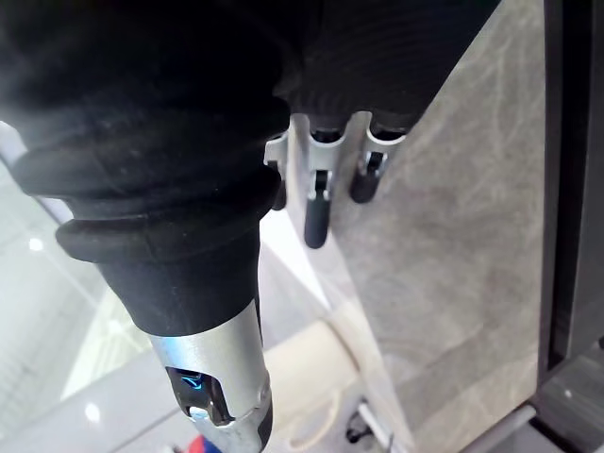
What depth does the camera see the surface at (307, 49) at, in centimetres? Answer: 6.4 cm
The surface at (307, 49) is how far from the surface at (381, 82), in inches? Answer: 1.0 in
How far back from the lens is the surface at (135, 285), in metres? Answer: 0.061 m
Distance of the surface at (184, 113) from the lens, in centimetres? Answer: 4.7 cm
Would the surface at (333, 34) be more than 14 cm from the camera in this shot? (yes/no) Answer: no
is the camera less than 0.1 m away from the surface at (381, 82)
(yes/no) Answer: yes
